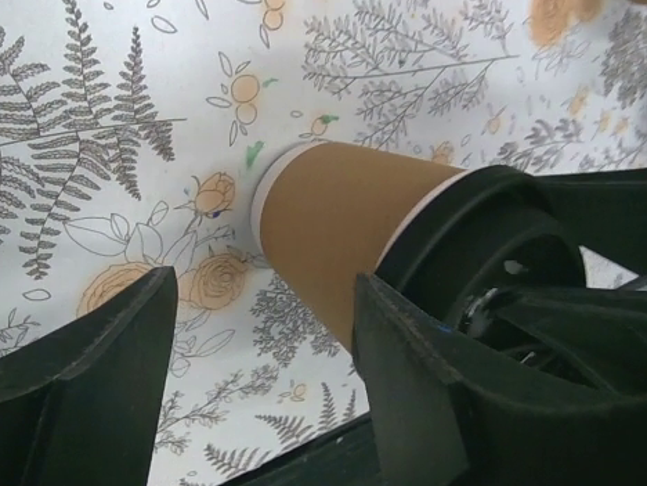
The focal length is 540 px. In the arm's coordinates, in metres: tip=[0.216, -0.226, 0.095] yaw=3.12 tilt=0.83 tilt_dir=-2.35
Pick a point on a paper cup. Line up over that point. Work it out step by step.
Paper cup: at (336, 202)
Where the gripper would land: (146, 215)
Offset right in the image ≈ 0.043 m
Offset up in the image ≈ 0.012 m
Image right, in the arm's axes = (cos(yaw), sin(yaw)) = (cos(3.12), sin(3.12)) = (-1.000, 0.022)
Image up, in the arm's axes = (-sin(yaw), cos(yaw)) = (-0.022, -1.000)
Move = offset right × image right + offset up × image up = 0.043 × (-1.000, 0.022) + 0.012 × (-0.022, -1.000) = (-0.043, -0.011) m
New position = tip + move = (0.216, -0.226) + (-0.043, -0.011) = (0.173, -0.237) m
Distance to move = √((-0.043)² + (-0.011)²) = 0.044 m
Already lined up (within 0.02 m)? 0.044 ≥ 0.02, so no
